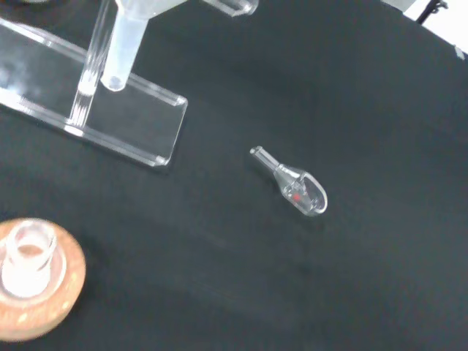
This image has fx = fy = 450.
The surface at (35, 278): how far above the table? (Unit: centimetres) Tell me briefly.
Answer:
It's 3.9 centimetres up.
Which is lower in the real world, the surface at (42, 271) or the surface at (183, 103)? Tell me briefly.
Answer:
The surface at (183, 103) is lower.
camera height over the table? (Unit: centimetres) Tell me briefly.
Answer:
It's 35.4 centimetres up.
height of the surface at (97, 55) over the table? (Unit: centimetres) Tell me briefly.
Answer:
It's 5.7 centimetres up.
